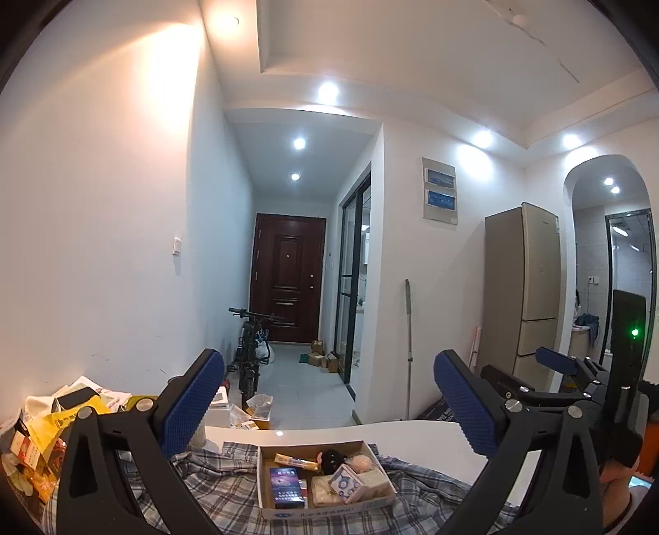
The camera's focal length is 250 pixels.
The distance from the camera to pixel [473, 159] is 1.82 meters.
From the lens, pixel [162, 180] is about 0.94 meters away.
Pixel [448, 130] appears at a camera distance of 1.73 meters.
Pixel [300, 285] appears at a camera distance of 4.28 meters.
